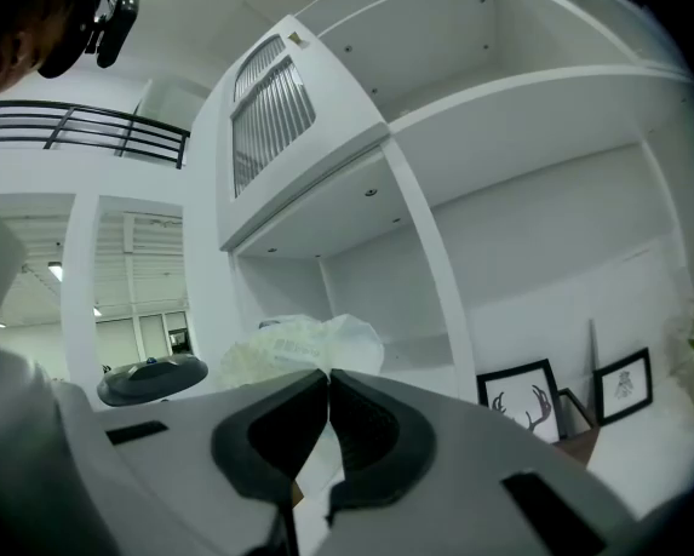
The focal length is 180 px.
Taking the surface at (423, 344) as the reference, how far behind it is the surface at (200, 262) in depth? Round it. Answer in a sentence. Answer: The surface at (200, 262) sits deeper in the scene than the surface at (423, 344), by 64cm.
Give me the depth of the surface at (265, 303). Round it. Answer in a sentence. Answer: In this image, the depth of the surface at (265, 303) is roughly 29cm.
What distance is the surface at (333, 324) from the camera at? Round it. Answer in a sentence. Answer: From where the picture was taken, the surface at (333, 324) is about 12cm away.
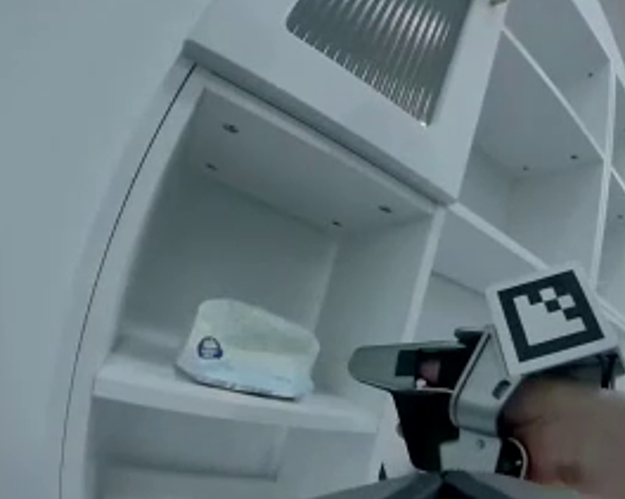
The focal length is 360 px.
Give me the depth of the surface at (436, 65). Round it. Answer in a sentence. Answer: In this image, the depth of the surface at (436, 65) is roughly 38cm.
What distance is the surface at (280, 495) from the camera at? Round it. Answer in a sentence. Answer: From where the picture was taken, the surface at (280, 495) is about 48cm away.
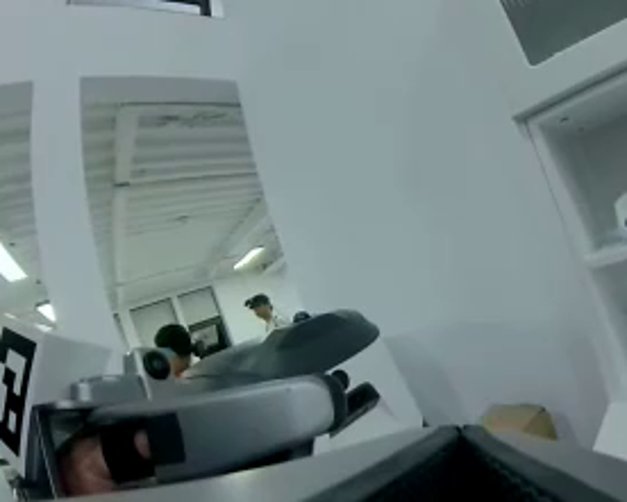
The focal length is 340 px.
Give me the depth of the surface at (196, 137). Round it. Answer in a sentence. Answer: In this image, the depth of the surface at (196, 137) is roughly 279cm.
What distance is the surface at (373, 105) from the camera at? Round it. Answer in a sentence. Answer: From where the picture was taken, the surface at (373, 105) is about 107cm away.
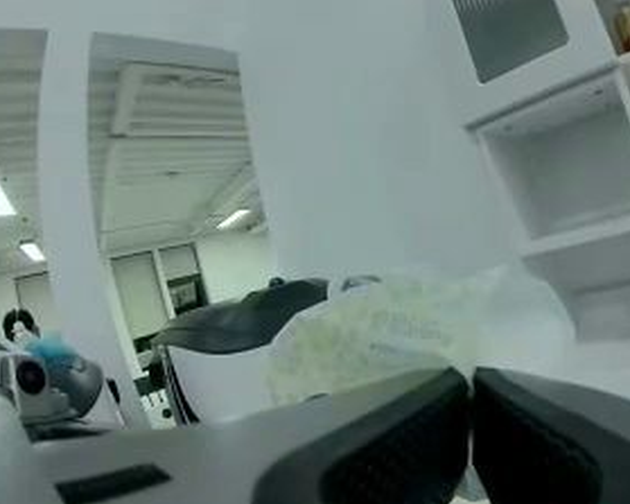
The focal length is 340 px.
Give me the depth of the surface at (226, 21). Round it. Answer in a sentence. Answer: In this image, the depth of the surface at (226, 21) is roughly 191cm.
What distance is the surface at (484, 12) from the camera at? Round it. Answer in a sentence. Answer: From where the picture was taken, the surface at (484, 12) is about 48cm away.
